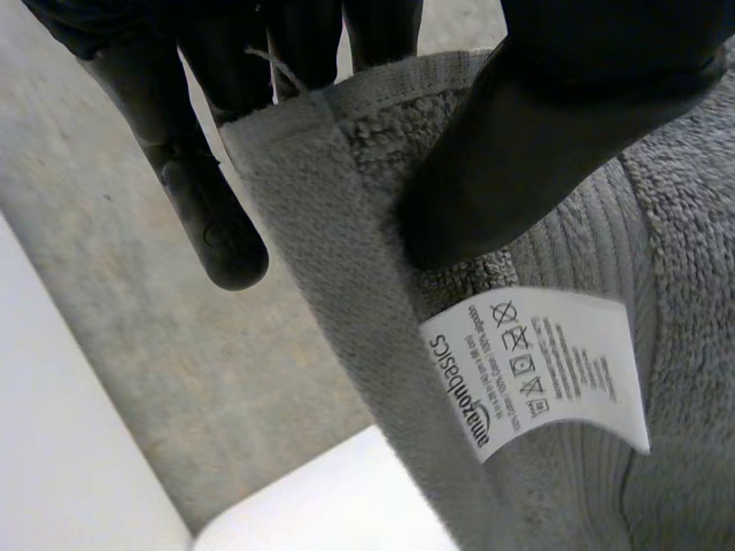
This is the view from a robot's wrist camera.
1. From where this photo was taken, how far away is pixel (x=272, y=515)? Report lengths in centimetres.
59.5 centimeters
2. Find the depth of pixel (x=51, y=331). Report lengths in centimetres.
56.7 centimeters
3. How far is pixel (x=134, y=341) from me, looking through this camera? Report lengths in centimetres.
62.1 centimeters
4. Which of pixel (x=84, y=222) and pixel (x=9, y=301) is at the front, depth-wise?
pixel (x=9, y=301)
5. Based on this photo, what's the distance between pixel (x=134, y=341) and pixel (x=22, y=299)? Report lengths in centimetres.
13.9 centimeters
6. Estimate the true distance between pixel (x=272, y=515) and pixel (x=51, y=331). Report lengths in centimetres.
37.2 centimeters
